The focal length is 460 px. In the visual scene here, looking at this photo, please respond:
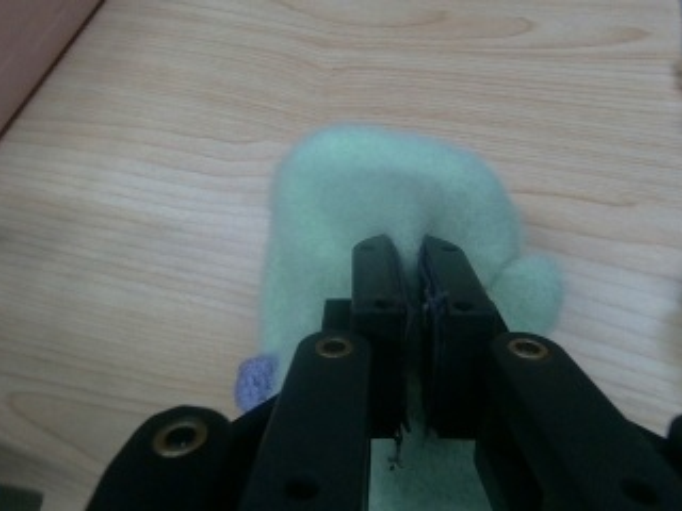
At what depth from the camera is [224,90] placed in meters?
0.228

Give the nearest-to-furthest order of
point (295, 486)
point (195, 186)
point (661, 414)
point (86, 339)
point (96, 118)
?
point (295, 486), point (661, 414), point (86, 339), point (195, 186), point (96, 118)

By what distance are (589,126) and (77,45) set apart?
0.267 metres

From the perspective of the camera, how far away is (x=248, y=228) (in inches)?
7.53

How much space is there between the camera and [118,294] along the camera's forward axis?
186 millimetres

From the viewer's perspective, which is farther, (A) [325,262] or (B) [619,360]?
(B) [619,360]

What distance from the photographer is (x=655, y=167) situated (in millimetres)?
175

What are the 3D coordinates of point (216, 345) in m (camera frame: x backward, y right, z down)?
(-0.171, -0.045, 0.033)

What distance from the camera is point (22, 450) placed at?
16.5 centimetres

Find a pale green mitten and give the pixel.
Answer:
(386, 192)

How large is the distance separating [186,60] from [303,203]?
7.11 inches

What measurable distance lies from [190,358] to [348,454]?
13.2cm

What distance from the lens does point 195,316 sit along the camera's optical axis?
0.177m

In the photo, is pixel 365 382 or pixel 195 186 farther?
pixel 195 186

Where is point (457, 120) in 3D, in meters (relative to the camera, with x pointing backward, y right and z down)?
(-0.200, 0.051, -0.059)

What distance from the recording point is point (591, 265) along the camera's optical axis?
6.39 inches

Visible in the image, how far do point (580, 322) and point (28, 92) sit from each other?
0.918 ft

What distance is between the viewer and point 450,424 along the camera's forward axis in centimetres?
7.3
